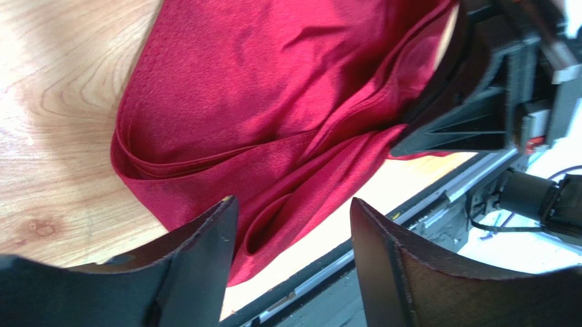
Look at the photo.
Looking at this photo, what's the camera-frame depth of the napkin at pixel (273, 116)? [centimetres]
18.3 cm
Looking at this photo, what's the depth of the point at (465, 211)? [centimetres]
41.6 cm
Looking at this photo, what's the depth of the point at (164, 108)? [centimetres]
14.4 cm
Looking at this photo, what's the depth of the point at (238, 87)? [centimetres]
16.3 cm
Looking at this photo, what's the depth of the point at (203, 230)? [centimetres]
9.6 cm
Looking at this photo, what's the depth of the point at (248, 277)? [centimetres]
18.4 cm
